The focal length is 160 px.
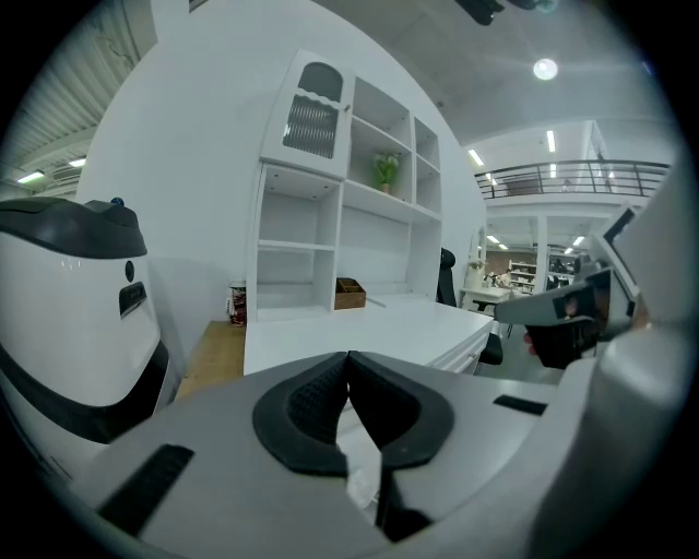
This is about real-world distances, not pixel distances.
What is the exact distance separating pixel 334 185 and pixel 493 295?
178.8 centimetres

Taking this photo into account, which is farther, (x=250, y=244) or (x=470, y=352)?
(x=470, y=352)

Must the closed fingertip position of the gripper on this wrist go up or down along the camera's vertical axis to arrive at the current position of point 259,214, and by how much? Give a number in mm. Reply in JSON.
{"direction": "up", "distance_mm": 238}

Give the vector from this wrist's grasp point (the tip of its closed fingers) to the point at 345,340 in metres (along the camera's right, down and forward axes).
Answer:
(-0.012, 0.112, 0.302)

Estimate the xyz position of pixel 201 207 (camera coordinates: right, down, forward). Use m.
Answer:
(-0.578, -0.274, 0.498)

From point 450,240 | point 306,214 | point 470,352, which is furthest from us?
point 450,240

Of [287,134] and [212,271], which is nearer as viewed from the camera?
[287,134]

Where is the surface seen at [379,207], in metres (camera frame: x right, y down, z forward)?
(0.167, -0.357, 0.807)

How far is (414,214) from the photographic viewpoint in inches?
33.07

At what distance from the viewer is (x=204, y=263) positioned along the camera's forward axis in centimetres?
53.7

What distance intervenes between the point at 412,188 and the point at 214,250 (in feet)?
3.061

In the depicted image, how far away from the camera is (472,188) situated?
1692 millimetres

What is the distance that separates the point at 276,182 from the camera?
0.524m

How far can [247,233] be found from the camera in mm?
606

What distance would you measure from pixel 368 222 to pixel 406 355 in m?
0.745

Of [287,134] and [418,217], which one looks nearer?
[287,134]

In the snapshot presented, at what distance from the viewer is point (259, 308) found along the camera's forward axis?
1.792 feet

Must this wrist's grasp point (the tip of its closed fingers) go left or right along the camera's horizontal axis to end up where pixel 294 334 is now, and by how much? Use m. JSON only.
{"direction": "left", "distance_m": 0.149}

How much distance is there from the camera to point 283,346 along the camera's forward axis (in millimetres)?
350

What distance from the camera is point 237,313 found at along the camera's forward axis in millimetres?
551

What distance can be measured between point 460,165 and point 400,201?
163.7 cm

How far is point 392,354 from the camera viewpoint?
1.165 ft

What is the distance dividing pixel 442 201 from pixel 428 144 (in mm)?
435

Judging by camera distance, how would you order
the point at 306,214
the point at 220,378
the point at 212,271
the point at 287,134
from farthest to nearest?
the point at 306,214 > the point at 212,271 > the point at 287,134 > the point at 220,378

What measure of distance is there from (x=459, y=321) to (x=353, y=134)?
940 mm

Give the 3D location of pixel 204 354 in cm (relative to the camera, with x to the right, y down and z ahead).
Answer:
(-39.6, 21.6, 34.8)

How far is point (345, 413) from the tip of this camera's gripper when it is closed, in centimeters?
31.7
